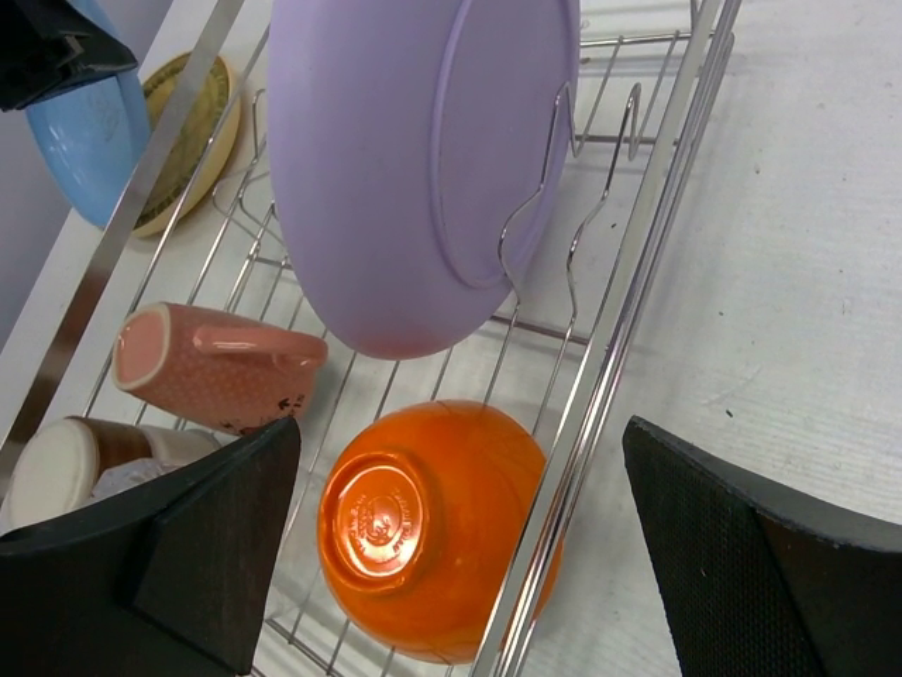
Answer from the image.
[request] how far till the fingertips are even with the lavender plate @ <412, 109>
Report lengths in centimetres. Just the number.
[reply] 6.3
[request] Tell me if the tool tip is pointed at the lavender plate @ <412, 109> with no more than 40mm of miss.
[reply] no
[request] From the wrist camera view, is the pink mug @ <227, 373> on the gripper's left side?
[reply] yes
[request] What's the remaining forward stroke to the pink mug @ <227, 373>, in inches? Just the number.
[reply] 3.4
